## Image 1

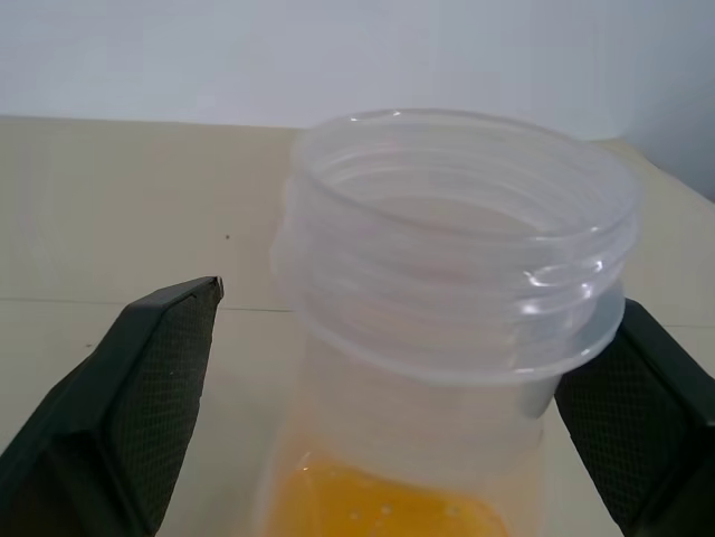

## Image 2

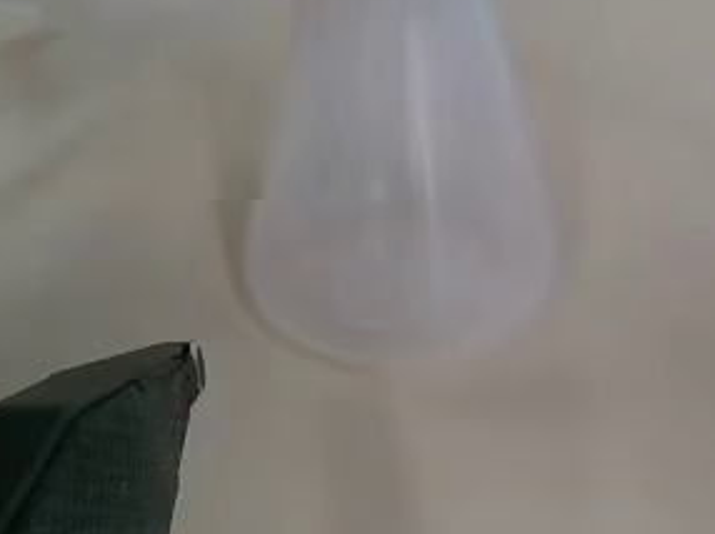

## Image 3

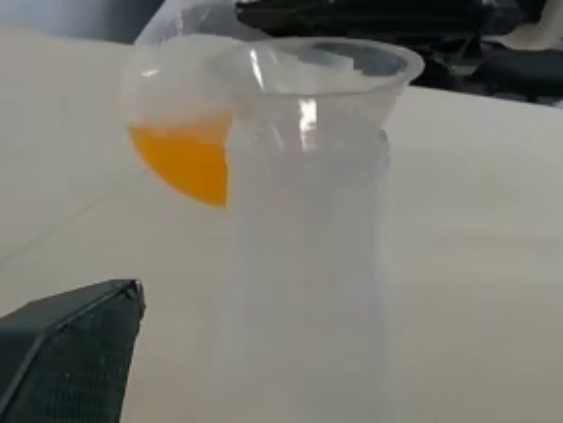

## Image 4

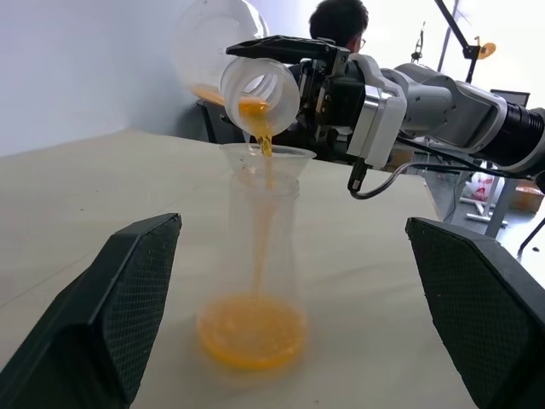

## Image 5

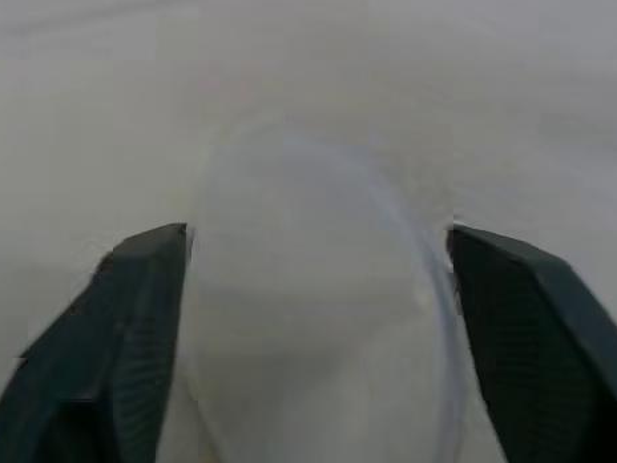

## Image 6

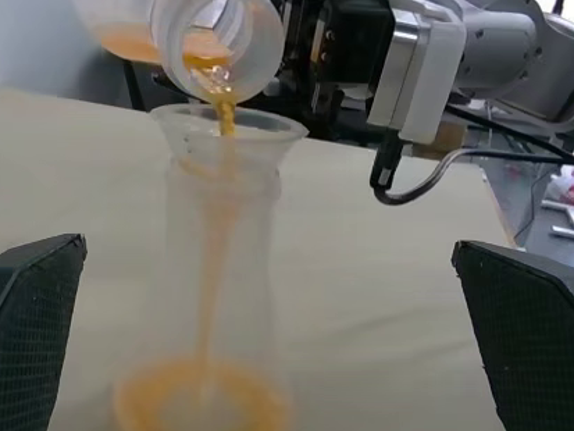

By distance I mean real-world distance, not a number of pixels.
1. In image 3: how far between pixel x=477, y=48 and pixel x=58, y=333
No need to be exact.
About 8 inches
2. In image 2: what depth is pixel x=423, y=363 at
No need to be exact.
About 11 inches
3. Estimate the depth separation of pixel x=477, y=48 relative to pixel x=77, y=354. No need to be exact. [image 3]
About 6 inches
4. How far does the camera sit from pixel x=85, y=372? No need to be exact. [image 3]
About 3 inches
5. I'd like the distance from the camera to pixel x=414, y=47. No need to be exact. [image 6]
About 8 inches
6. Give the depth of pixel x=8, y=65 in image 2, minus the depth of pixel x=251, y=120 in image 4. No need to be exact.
8 inches
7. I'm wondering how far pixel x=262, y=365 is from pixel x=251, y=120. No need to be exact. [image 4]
About 7 inches
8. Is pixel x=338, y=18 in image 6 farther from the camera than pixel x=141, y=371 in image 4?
Yes
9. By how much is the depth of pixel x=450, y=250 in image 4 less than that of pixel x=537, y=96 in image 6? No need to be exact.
9 inches
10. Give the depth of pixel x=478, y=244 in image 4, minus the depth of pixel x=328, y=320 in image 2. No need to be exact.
-8 inches
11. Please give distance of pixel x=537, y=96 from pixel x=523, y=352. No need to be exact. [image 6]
About 10 inches
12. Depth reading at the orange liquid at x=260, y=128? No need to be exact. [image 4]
About 9 inches
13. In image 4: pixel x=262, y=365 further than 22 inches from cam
No
